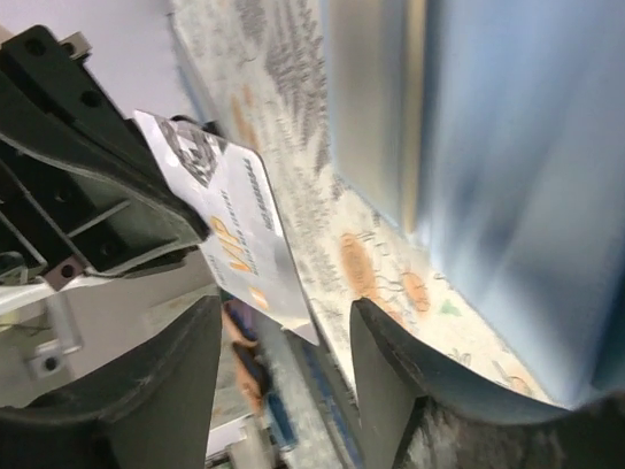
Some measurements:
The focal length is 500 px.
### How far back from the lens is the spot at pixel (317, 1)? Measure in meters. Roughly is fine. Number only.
0.20

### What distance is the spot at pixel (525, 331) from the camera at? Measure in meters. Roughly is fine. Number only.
0.12

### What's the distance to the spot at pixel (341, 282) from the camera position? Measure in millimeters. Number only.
285

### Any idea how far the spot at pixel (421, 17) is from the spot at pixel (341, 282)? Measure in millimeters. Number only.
180

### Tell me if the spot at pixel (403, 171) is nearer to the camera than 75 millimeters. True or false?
false

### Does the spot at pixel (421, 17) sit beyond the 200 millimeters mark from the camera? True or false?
false

